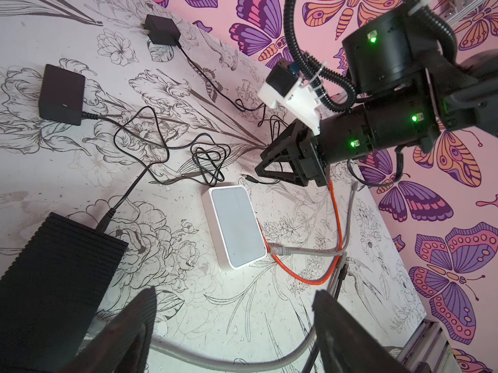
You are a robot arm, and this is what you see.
Which direction, left or right, would the black adapter travel in this view if relocated to the gripper's other side? -> right
When a scanner sweeps this picture from top to bottom, does it reach the black block at column 28, row 283 later than the black adapter? -> yes
Would you disagree or agree with calling it a mistake to say the black adapter is left of the gripper from the camera's view? -> disagree
If I flick the black block at column 28, row 283 sideways toward whichever left-or-right border of the image is closest, does it go left or right? -> left
